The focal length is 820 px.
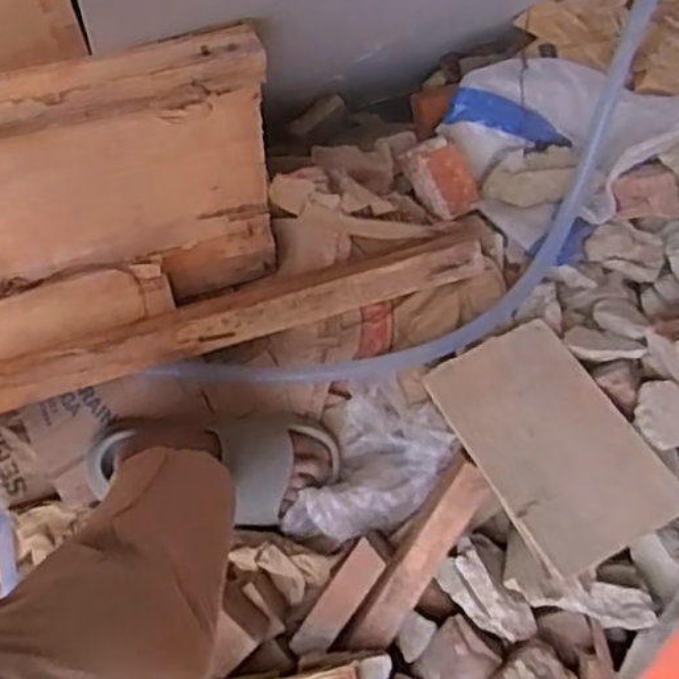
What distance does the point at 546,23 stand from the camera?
0.988m

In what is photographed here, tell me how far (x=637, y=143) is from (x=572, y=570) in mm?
471

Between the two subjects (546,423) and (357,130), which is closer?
(546,423)

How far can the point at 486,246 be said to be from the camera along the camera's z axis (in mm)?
979

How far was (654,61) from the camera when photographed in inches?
39.94

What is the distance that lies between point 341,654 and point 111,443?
1.030ft

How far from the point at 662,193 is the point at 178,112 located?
56.2 centimetres

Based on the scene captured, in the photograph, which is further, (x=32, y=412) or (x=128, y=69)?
(x=32, y=412)

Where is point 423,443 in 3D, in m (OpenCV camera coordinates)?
(0.080, 0.099, 0.919)

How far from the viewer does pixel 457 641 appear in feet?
3.012

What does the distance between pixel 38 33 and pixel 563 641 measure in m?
0.830

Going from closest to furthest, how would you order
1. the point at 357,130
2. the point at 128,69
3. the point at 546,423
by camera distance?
the point at 128,69 < the point at 546,423 < the point at 357,130

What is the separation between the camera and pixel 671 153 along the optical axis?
973 millimetres

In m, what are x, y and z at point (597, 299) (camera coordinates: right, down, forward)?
(0.285, -0.056, 1.000)

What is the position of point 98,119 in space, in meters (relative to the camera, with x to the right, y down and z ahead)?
(-0.227, -0.207, 0.727)

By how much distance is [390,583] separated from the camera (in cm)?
89.7

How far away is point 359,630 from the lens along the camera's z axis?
893 mm

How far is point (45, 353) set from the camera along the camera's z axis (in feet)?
2.875

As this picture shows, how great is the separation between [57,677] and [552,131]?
0.801m

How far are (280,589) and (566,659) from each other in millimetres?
279

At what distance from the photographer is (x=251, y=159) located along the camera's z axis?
859 mm

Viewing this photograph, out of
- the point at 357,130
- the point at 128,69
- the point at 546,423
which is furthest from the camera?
the point at 357,130
